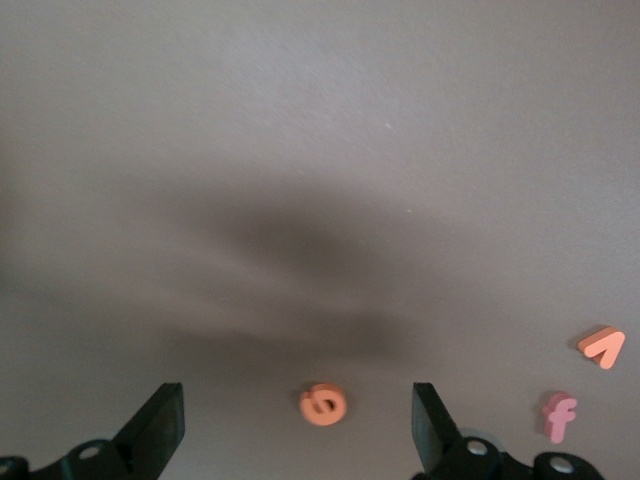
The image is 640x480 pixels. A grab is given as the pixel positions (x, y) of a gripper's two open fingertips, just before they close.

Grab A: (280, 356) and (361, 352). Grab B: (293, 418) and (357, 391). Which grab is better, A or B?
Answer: B

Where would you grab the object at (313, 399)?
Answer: [[284, 404], [362, 400]]

